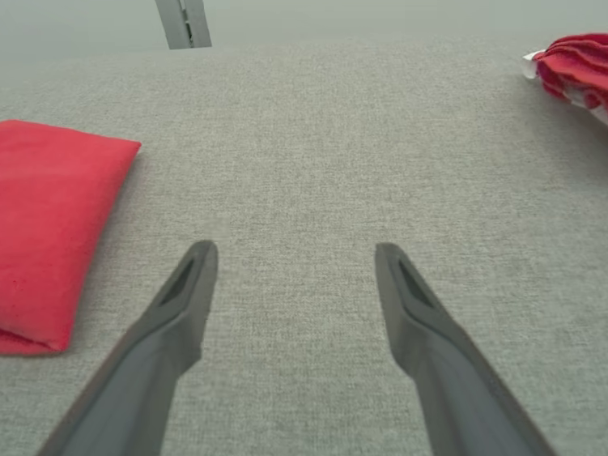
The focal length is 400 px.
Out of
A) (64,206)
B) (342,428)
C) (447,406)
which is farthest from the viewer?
(64,206)

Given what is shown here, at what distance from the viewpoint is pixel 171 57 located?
36.5 cm

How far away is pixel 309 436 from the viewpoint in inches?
5.29

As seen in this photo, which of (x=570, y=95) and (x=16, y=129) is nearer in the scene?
(x=16, y=129)

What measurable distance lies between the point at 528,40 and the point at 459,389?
38.2cm

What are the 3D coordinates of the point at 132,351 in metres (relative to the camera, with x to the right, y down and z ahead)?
(-0.031, 0.022, 0.071)

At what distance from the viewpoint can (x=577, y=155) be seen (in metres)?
0.227

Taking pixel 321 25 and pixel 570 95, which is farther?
pixel 321 25

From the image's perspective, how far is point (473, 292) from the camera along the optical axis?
168mm

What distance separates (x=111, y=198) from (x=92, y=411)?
155mm

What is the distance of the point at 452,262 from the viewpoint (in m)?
0.178

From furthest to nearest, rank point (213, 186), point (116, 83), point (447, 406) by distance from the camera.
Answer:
1. point (116, 83)
2. point (213, 186)
3. point (447, 406)

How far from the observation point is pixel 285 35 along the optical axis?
26.36 inches

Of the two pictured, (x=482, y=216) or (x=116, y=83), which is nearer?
(x=482, y=216)

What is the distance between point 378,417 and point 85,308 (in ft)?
0.418

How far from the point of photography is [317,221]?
7.70 inches

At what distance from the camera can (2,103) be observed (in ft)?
1.030

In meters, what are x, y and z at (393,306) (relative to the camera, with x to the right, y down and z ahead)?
(0.020, 0.018, 0.091)

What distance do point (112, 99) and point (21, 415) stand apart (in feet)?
0.779

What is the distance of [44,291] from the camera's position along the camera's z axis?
5.99 inches

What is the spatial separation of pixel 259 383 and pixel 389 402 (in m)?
0.046

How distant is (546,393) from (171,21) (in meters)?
0.719

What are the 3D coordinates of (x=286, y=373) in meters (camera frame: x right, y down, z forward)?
(-0.006, 0.054, 0.148)
